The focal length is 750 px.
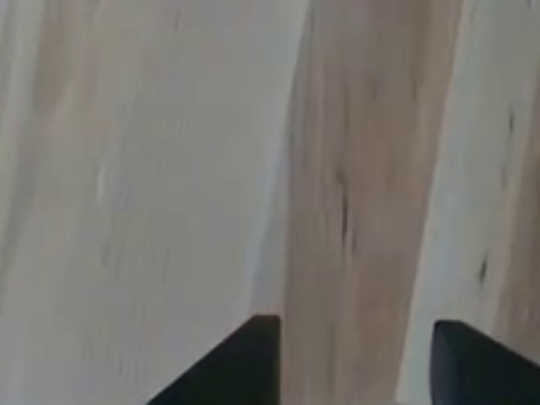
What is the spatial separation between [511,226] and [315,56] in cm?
7.5

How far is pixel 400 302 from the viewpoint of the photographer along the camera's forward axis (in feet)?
0.69

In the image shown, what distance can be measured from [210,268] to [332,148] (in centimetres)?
4.8

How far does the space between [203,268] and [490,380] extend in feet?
0.44

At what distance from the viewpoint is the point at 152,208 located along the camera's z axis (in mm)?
209

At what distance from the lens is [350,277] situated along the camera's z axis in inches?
8.26

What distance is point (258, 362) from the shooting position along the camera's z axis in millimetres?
87

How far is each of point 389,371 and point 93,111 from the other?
11.1cm

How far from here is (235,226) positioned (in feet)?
0.69

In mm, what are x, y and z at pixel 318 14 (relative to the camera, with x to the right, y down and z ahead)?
(14, -54, 216)

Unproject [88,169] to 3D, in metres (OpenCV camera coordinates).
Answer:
(-0.050, -0.009, 0.209)

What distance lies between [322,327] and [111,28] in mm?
103

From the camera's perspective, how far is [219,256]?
20.9 cm

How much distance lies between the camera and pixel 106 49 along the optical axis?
0.698 ft

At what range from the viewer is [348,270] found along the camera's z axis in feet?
0.69

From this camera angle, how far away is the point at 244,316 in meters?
0.21

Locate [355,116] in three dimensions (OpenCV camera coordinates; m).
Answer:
(0.025, -0.025, 0.214)
